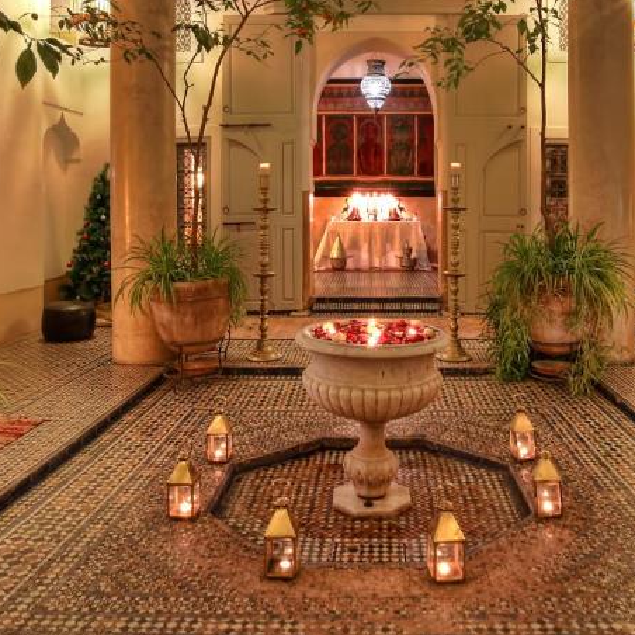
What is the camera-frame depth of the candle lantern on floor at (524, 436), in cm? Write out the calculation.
Edge pixels: (519, 410), (524, 462)
True span across the line of sight ≈ 24.9 cm
Span in the image = √((524 − 519)² + (462 − 410)²) = 52 px
Focal length ≈ 710 px
Distance from the camera = focal length × true span ÷ span in the image = 710 × 24.9 ÷ 52 = 340.0 cm
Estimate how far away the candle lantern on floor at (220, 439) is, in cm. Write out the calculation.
Edge pixels: (219, 413), (219, 465)
True span across the line of sight ≈ 24.5 cm
Span in the image = 465 − 413 = 52 px
Distance from the camera = focal length × true span ÷ span in the image = 710 × 24.5 ÷ 52 = 334.5 cm
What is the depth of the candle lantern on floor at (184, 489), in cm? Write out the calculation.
Edge pixels: (182, 458), (181, 520)
True span across the line of sight ≈ 23.8 cm
Span in the image = √((182 − 181)² + (520 − 458)²) = 62 px
Distance from the camera = focal length × true span ÷ span in the image = 710 × 23.8 ÷ 62 = 272.5 cm
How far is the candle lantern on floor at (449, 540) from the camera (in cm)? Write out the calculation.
Edge pixels: (447, 506), (445, 583)
True span across the line of sight ≈ 24.4 cm
Span in the image = √((447 − 445)² + (583 − 506)²) = 77 px
Distance from the camera = focal length × true span ÷ span in the image = 710 × 24.4 ÷ 77 = 225.0 cm
